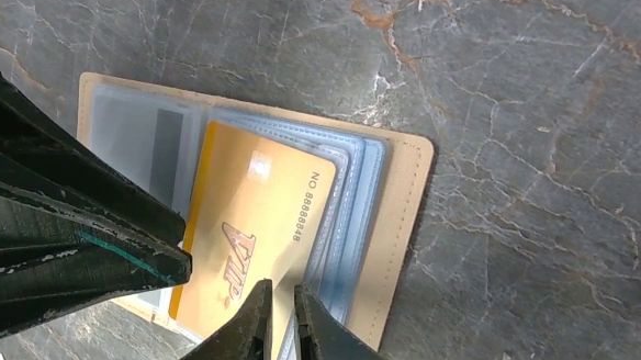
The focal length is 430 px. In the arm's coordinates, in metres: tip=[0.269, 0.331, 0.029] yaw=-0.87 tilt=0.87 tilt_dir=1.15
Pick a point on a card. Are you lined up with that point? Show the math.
Card: at (261, 191)
Where the gripper would land, going straight down: (302, 280)
Error right in the image ≈ -0.014 m
Error up in the image ≈ 0.034 m
Image right, in the arm's axes = (cos(yaw), sin(yaw)) = (cos(-0.87), sin(-0.87)) = (0.645, -0.764)
Image up, in the arm's axes = (-sin(yaw), cos(yaw)) = (0.764, 0.645)
Move = error right * image right + error up * image up = -0.014 * (0.645, -0.764) + 0.034 * (0.764, 0.645) = (0.017, 0.033) m
Target = tip + move = (0.269, 0.331) + (0.017, 0.033) = (0.286, 0.364) m
Distance to move = sqrt(0.017^2 + 0.033^2) = 0.037 m
Lined up (within 0.02 m)? 0.037 >= 0.02, so no
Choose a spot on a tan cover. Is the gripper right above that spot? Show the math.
Tan cover: at (411, 158)
Where the gripper would land, going straight down: (302, 280)
Error right in the image ≈ 0.039 m
Error up in the image ≈ 0.045 m
Image right, in the arm's axes = (cos(yaw), sin(yaw)) = (cos(-0.87), sin(-0.87)) = (0.645, -0.764)
Image up, in the arm's axes = (-sin(yaw), cos(yaw)) = (0.764, 0.645)
Move = error right * image right + error up * image up = 0.039 * (0.645, -0.764) + 0.045 * (0.764, 0.645) = (0.060, -0.001) m
Target = tip + move = (0.269, 0.331) + (0.060, -0.001) = (0.329, 0.330) m
Distance to move = sqrt(0.060^2 + (-0.001)^2) = 0.060 m
Lined up (within 0.02 m)? 0.060 >= 0.02, so no
